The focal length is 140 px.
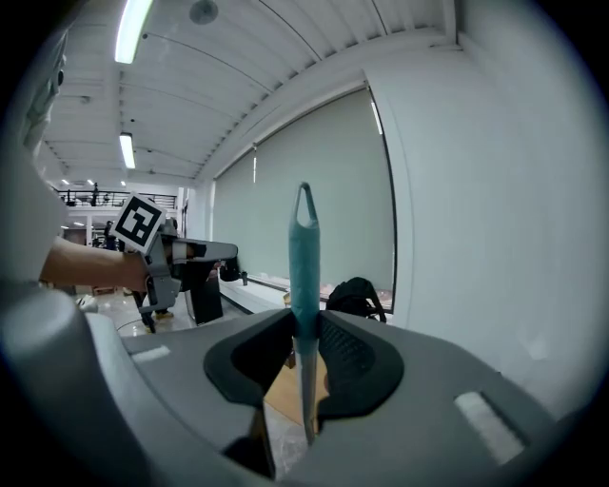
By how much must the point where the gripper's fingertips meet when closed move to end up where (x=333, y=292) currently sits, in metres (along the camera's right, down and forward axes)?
(0.203, 0.329, 0.923)

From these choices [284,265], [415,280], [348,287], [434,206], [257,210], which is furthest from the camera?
[257,210]

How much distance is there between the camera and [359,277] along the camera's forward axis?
1086 mm

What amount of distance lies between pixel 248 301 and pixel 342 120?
2.38m

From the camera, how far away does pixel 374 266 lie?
1.07 meters

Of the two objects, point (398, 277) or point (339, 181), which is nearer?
point (398, 277)

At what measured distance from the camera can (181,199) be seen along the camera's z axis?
18.651ft

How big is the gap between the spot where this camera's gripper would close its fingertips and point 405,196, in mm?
923

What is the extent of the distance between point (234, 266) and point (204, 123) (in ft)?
7.79

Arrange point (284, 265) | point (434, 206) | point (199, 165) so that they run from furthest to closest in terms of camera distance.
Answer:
point (199, 165) > point (284, 265) > point (434, 206)

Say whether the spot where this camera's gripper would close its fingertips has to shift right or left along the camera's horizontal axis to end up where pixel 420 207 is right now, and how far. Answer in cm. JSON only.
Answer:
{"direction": "right", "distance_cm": 66.3}

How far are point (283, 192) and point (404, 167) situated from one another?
1.25 meters

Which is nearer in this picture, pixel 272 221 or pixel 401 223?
pixel 401 223

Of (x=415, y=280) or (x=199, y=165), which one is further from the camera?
(x=199, y=165)

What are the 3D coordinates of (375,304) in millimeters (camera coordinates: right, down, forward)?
(473, 441, 898)

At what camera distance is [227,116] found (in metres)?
1.54

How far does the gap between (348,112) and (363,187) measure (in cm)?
81.0

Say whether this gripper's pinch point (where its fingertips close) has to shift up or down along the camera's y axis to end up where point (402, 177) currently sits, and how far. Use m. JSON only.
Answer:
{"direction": "up", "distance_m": 0.444}

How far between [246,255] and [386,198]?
196.0 cm

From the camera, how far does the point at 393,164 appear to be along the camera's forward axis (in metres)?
0.76

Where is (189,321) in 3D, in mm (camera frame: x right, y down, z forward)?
(-1589, 1091, 1471)

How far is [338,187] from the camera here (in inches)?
47.85

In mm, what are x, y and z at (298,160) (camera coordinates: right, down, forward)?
(-99, -895, 1457)

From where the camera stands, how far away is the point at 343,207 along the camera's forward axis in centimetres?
119.9

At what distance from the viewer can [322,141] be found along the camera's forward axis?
127.8cm

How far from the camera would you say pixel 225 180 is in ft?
8.36

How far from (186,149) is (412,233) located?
12.027 ft
